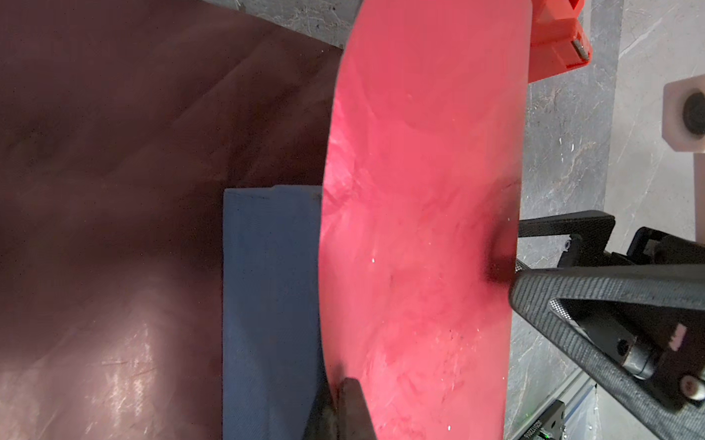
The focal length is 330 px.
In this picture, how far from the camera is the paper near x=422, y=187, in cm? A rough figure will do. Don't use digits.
Eleven centimetres
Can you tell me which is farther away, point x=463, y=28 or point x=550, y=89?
Point x=550, y=89
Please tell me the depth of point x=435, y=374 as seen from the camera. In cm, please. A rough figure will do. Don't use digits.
Thirteen centimetres
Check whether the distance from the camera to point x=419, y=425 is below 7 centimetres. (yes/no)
No
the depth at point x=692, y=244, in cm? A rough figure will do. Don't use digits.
Sixteen centimetres
